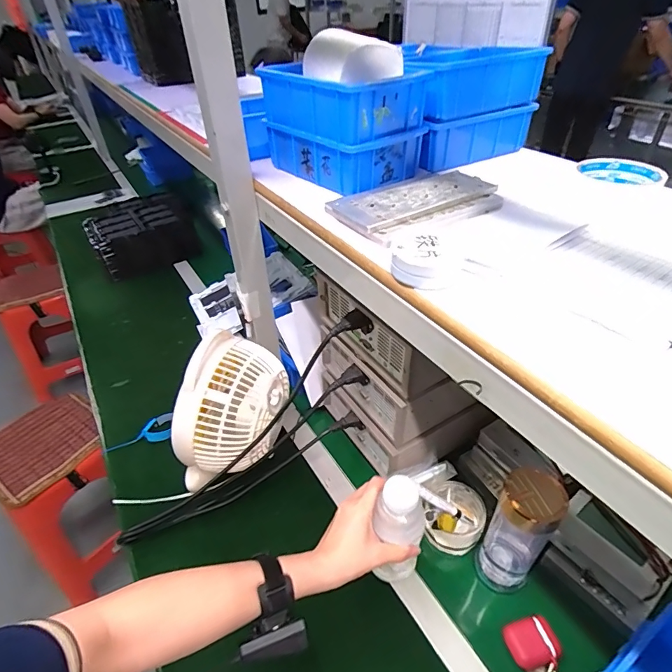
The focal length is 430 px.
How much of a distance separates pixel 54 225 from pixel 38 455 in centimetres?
101.7

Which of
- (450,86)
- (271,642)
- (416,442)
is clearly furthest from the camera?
(416,442)

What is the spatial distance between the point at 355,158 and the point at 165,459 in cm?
59.3

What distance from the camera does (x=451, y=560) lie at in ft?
2.141

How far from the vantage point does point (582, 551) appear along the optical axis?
57.3cm

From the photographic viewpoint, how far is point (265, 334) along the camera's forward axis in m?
0.740

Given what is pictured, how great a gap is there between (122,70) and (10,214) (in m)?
1.050

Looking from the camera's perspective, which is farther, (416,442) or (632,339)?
(416,442)

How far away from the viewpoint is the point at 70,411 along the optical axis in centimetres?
122.1

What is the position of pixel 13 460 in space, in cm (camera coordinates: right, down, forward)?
(-83.9, 32.5, 110.8)

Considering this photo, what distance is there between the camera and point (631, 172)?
0.473 m

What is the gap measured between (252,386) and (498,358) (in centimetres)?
40.8

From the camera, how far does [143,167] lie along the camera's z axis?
6.020ft

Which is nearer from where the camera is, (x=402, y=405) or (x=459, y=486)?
(x=402, y=405)

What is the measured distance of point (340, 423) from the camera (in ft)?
2.299

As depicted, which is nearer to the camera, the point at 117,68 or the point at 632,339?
the point at 632,339

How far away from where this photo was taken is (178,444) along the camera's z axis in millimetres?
622

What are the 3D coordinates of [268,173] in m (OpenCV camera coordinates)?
(-0.097, -0.232, 0.610)

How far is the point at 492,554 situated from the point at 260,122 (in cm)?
70.0

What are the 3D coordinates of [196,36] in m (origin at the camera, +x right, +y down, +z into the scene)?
(-0.151, -0.323, 0.459)

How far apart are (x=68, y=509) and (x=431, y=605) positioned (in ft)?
4.654

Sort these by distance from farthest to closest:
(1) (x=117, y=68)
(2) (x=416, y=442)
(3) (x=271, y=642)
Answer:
(1) (x=117, y=68)
(2) (x=416, y=442)
(3) (x=271, y=642)

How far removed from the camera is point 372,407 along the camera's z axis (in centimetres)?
65.9
